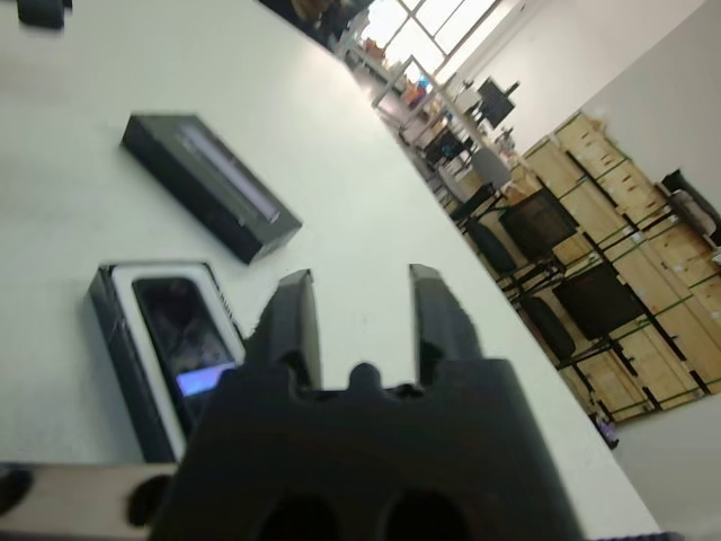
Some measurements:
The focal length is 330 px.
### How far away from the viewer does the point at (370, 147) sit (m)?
Roughly 0.575 m.

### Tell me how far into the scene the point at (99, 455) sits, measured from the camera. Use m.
Roughly 0.122 m.

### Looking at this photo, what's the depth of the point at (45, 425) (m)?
Roughly 0.116 m.

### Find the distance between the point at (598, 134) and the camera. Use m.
Roughly 2.845 m.

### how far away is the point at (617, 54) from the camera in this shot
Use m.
Roughly 3.111 m.

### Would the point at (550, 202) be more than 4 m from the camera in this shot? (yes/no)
No.

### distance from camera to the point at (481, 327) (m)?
Roughly 0.454 m.

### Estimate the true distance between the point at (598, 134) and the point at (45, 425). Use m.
Roughly 3.683 m.

